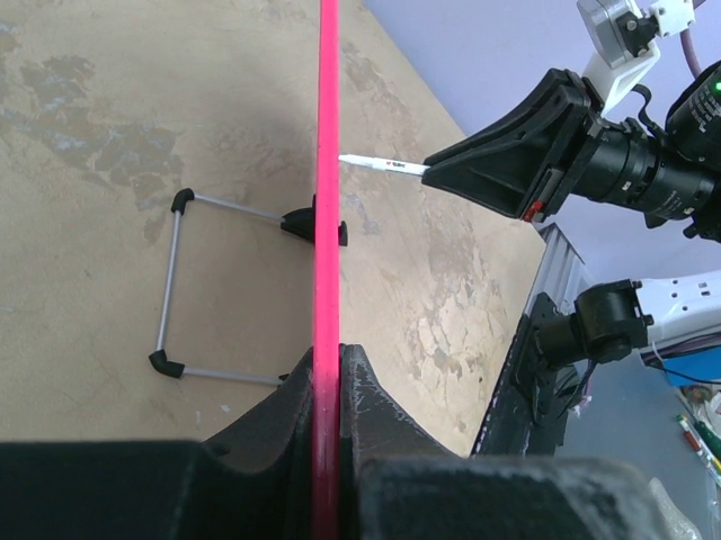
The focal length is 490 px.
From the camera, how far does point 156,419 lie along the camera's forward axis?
32.2cm

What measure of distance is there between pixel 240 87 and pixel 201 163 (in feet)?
0.397

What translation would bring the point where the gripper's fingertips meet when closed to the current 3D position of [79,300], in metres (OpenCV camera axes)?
(-0.180, -0.006, 0.172)

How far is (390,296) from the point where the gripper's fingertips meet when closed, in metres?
0.380

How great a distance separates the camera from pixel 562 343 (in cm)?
62.9

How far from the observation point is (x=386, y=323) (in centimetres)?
50.6

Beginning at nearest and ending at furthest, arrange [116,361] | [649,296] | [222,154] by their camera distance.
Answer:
[116,361], [222,154], [649,296]

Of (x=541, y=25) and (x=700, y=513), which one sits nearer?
(x=541, y=25)

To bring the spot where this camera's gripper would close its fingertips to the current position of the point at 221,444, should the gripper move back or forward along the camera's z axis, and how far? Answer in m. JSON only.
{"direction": "back", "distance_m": 0.072}

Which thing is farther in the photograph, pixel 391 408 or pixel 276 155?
pixel 276 155

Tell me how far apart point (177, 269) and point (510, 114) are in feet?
0.934

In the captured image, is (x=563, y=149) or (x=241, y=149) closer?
(x=563, y=149)

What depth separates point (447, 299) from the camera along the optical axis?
0.591m

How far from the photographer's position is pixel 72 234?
1.098 feet

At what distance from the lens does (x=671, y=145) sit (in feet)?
1.118

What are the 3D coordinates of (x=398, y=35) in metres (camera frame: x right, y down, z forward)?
(0.064, -0.399, 0.823)

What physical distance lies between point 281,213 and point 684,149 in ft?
1.092

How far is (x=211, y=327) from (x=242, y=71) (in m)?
0.295

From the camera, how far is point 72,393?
296 millimetres

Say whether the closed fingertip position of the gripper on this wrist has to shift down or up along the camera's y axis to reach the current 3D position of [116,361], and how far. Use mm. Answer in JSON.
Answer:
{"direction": "down", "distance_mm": 35}

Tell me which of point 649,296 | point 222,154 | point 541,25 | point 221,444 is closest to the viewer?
point 221,444

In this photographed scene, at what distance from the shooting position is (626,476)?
33 millimetres

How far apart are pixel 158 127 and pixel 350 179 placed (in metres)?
0.222

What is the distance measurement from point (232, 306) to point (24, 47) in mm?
251

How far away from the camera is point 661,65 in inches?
26.62

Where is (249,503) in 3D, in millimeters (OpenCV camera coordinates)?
(-11, 23, 47)

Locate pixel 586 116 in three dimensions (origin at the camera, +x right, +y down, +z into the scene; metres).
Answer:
(0.150, -0.102, 0.320)
